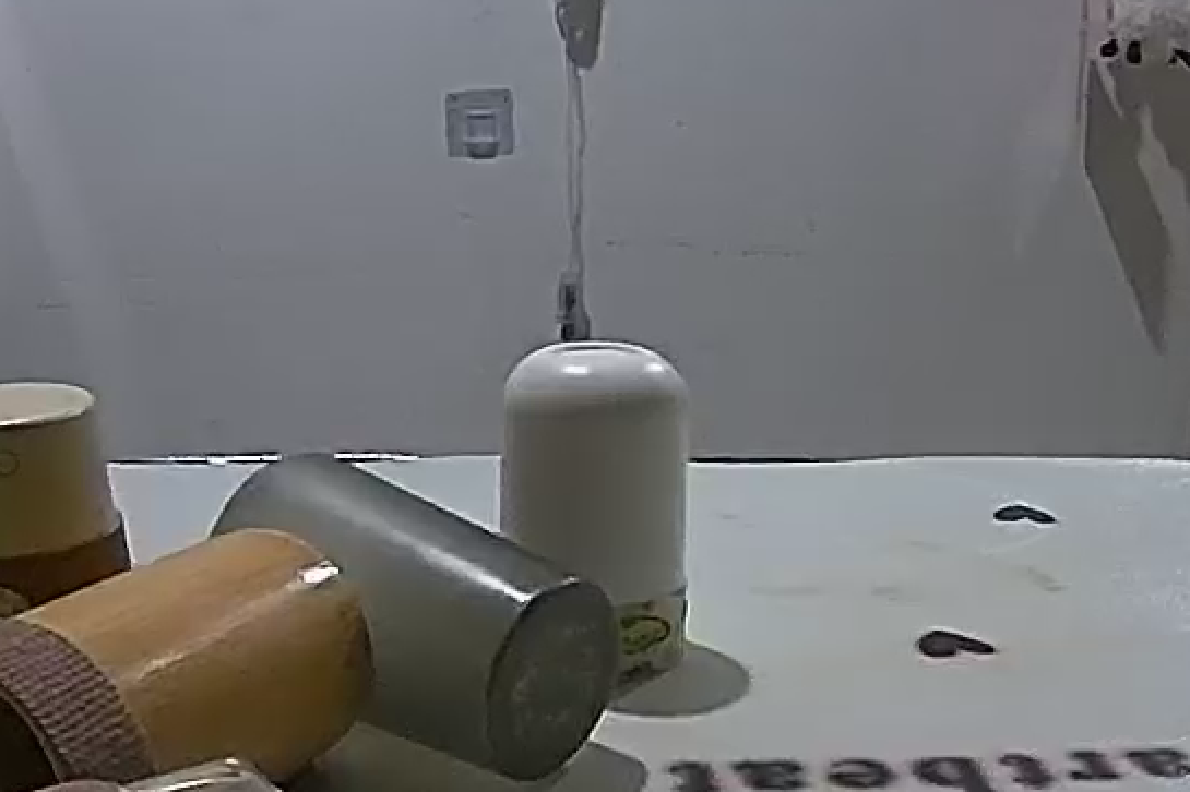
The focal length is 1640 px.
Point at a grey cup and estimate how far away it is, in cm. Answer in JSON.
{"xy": [446, 609], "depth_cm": 44.1}
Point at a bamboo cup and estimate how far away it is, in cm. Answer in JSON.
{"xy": [140, 686], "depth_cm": 36.9}
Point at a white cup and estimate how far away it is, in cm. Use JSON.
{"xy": [599, 489], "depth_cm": 51.1}
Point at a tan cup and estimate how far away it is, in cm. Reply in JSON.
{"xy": [9, 489], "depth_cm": 42.6}
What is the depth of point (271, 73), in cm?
129.0
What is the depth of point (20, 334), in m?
1.35
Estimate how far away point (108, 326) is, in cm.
134.8
